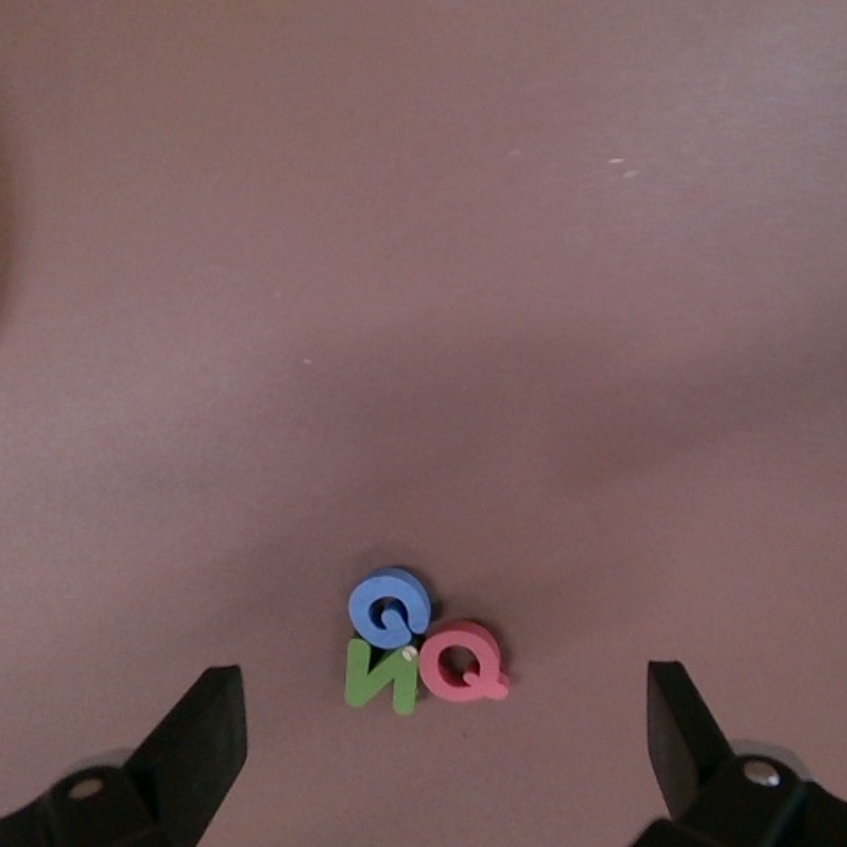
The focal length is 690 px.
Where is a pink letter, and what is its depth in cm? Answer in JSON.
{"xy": [484, 680], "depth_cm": 27.4}
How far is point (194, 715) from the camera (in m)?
0.124
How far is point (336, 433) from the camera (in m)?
0.266
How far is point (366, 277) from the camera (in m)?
0.252
